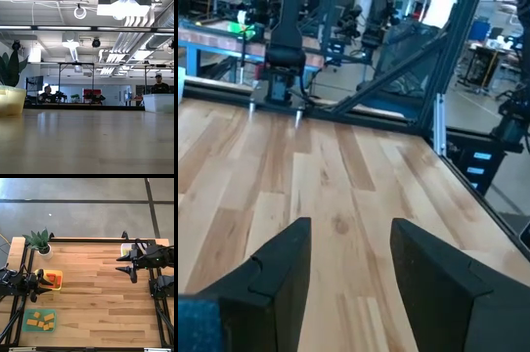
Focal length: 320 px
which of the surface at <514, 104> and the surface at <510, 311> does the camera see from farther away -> The farther one is the surface at <514, 104>.
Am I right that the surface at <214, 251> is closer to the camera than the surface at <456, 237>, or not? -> yes
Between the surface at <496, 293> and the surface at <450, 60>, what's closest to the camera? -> I'd say the surface at <496, 293>.
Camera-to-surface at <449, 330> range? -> The depth is 71 mm.
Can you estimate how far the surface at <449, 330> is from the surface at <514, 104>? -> It comes to 870 mm.
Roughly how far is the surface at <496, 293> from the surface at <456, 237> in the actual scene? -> 399 mm
